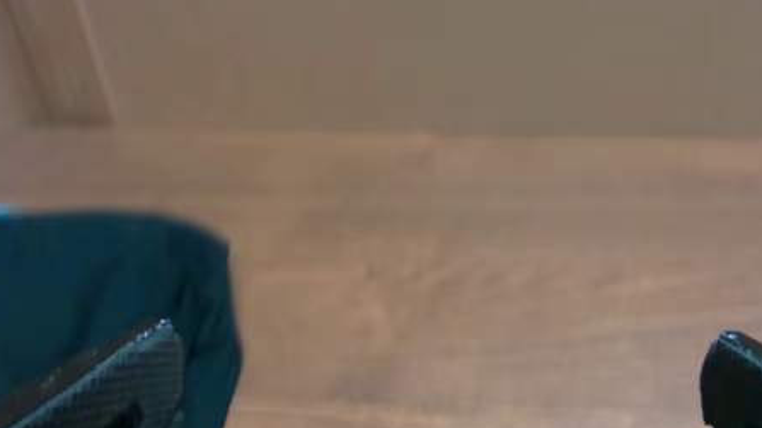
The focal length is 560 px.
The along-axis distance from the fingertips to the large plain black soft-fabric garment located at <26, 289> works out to 19.6 centimeters.
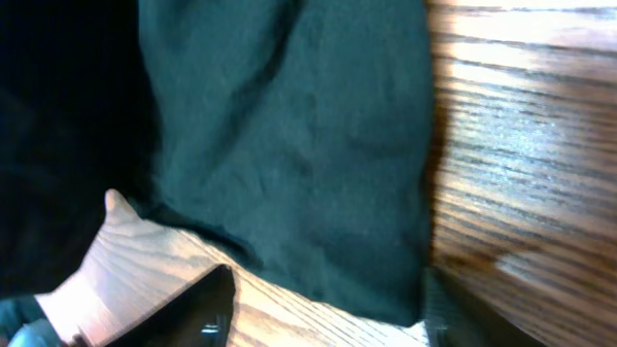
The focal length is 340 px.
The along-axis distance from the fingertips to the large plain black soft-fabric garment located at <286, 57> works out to 4.7 centimeters.
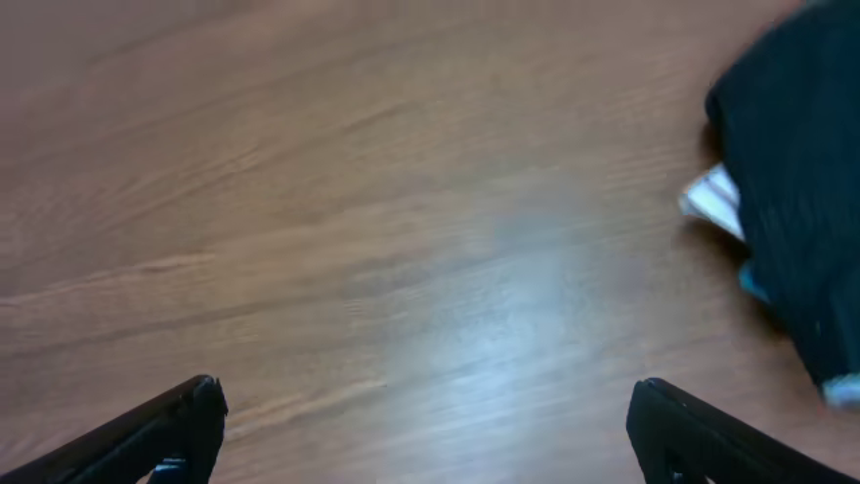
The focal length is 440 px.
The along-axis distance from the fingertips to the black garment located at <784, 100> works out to 22.3 centimeters.
